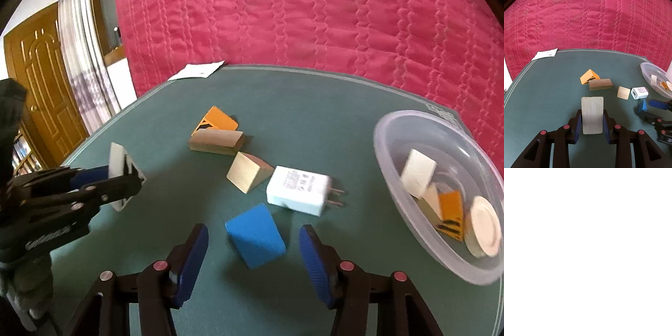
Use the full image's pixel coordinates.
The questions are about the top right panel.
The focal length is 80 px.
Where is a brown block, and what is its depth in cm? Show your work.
Position in the image: (600, 84)
Edges: (588, 85), (611, 82)
Size in pixels = √((611 − 588)² + (85 − 82)²) = 23 px
Actual size ≈ 6.1 cm
Distance = focal length × actual size ÷ size in pixels = 80 × 6.1 ÷ 23 = 21.2 cm
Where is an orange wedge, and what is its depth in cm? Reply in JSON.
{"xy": [588, 76], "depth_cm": 20.7}
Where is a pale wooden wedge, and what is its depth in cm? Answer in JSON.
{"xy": [623, 92], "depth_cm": 18.7}
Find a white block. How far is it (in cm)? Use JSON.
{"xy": [592, 115], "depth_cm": 10.4}
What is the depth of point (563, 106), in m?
0.163
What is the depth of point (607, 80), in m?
0.210
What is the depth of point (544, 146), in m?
0.045
